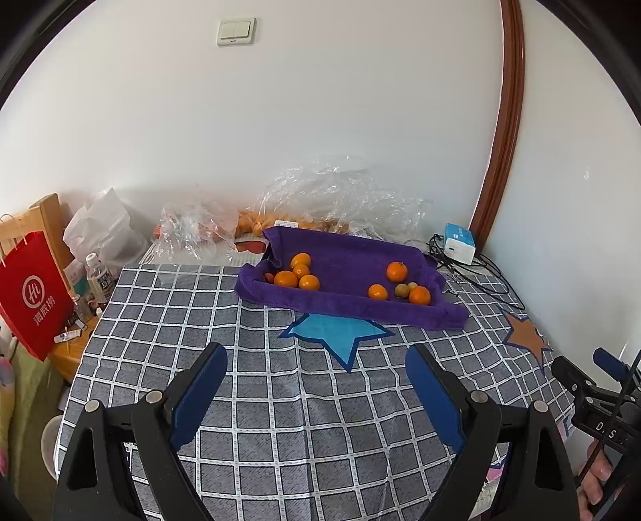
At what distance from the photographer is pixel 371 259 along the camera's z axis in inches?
20.81

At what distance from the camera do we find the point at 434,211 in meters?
0.68

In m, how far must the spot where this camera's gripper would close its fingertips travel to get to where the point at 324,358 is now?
0.20

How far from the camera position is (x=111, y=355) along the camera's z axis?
24.5 centimetres

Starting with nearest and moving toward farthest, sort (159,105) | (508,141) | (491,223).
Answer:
(159,105) → (508,141) → (491,223)

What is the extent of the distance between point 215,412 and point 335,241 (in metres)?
0.41

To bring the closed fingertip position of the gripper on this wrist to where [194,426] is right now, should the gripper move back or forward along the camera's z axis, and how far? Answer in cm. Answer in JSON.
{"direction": "back", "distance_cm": 6.1}

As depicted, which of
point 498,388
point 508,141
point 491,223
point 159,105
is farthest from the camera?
point 491,223

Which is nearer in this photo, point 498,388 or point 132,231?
point 498,388

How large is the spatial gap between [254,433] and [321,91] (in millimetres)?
666

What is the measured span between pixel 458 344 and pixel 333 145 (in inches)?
20.54

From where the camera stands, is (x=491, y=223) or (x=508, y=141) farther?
(x=491, y=223)

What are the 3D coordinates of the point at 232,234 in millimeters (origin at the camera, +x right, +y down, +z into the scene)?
(-165, -87, 462)

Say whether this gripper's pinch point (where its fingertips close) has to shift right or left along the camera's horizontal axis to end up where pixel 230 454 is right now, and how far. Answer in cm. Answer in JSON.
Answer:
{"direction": "left", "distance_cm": 9.0}

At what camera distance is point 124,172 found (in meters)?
0.49

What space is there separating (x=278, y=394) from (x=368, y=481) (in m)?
0.15

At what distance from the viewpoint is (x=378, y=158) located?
0.58 m

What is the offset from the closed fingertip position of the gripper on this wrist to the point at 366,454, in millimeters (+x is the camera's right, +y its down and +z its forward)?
(54, 155, 83)

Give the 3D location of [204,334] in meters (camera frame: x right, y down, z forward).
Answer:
(-0.160, 0.079, 0.321)

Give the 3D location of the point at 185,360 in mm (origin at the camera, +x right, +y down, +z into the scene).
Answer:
(-173, 108, 279)

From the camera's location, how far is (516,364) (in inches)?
12.36

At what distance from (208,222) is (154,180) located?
27.2cm

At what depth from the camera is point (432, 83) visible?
1.493 feet

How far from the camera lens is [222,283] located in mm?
408

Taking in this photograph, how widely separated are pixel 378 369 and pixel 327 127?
1.767 ft

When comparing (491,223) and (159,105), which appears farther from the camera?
(491,223)

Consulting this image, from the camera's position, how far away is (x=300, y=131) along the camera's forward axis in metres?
0.52
